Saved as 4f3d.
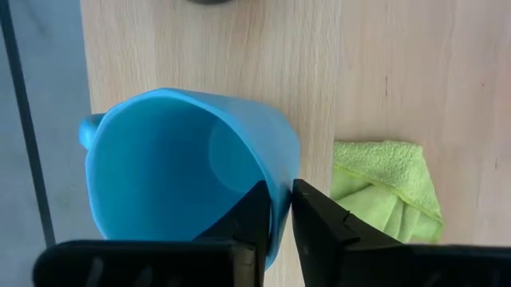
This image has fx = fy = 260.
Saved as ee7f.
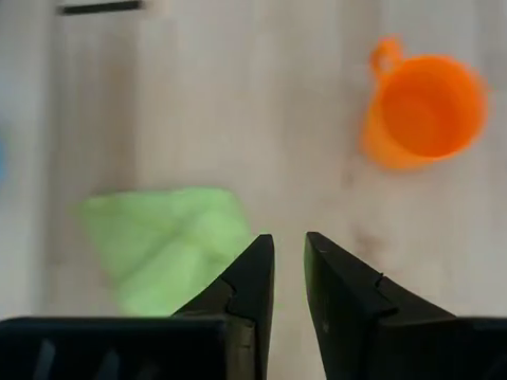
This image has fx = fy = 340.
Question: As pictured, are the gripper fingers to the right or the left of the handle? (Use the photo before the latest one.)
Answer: Right.

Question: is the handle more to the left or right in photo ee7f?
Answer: Right.

